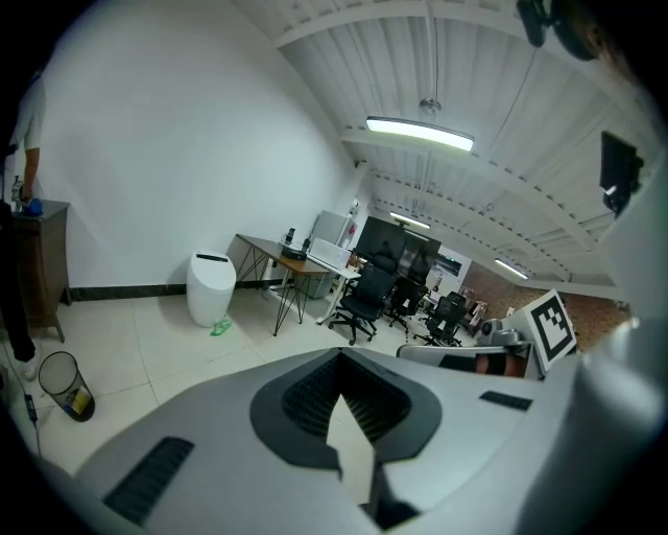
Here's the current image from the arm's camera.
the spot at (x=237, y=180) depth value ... 129.1 cm
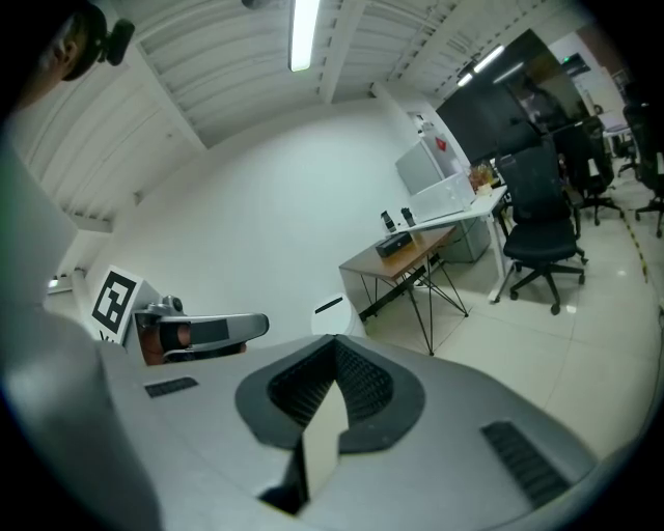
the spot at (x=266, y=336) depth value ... 150.6 cm
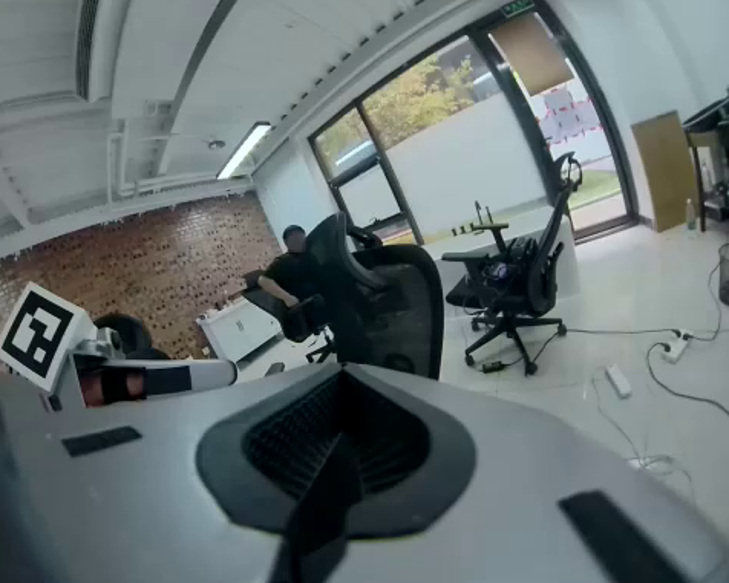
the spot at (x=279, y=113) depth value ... 240.4 cm
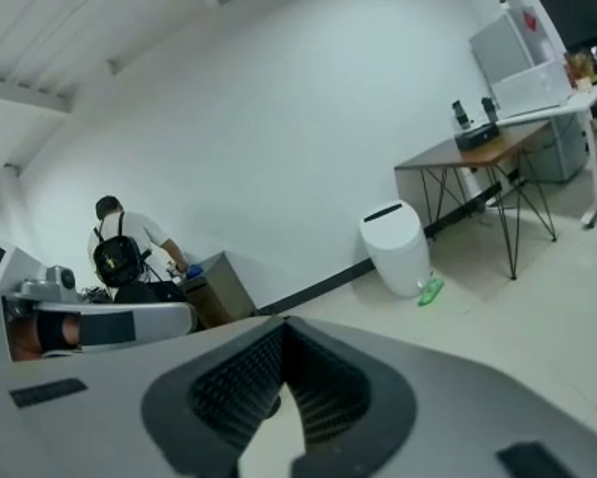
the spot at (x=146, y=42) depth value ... 133.5 cm
